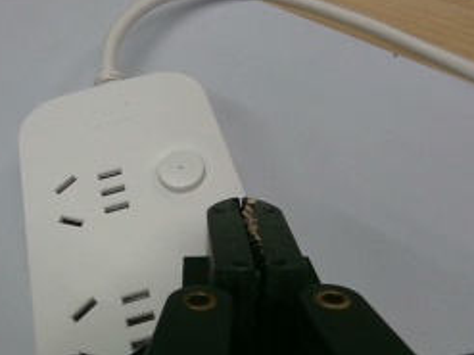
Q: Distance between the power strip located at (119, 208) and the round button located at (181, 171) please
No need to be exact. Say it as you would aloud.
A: two centimetres
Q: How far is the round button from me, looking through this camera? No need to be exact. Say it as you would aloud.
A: thirteen centimetres
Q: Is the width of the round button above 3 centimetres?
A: no
